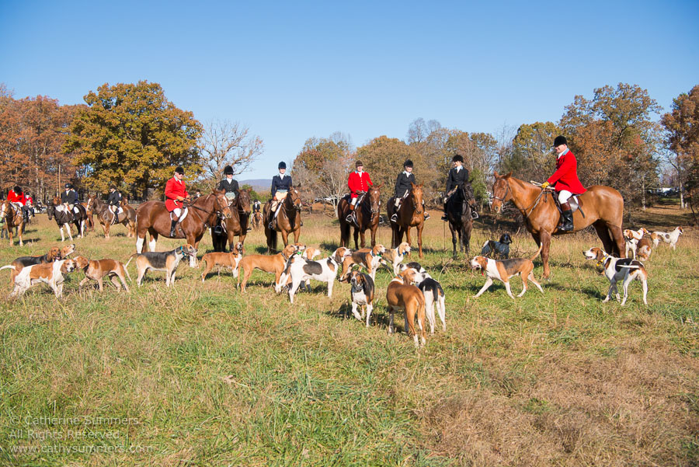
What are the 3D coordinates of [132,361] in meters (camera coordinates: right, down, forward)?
(-2.43, 1.44, 4.84)

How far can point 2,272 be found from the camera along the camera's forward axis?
11.0m

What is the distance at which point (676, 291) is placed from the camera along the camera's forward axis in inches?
314

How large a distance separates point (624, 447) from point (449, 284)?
533 cm

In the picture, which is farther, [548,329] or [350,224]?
[350,224]

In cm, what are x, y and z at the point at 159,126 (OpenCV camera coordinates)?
(-1655, -934, 3762)

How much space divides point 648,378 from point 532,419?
1.73 meters

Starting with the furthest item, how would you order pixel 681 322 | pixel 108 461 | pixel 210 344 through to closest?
pixel 681 322
pixel 210 344
pixel 108 461

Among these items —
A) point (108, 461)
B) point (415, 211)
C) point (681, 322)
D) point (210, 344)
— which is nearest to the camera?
point (108, 461)

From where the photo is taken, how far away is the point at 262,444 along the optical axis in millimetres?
3516

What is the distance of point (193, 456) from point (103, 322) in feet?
11.6

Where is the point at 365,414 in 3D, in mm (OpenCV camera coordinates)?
(143, 1628, 3883)

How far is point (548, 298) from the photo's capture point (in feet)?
25.1

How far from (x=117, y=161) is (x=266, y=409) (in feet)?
125

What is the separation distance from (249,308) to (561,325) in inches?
183

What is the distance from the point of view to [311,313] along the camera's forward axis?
22.5 ft

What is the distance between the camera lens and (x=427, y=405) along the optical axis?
13.2 feet

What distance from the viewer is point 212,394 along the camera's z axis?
4.09 meters

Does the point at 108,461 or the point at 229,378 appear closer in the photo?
the point at 108,461

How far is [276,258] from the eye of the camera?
337 inches

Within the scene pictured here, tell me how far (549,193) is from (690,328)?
441 centimetres

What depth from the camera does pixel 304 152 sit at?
63.8 metres

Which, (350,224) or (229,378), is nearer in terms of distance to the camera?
(229,378)
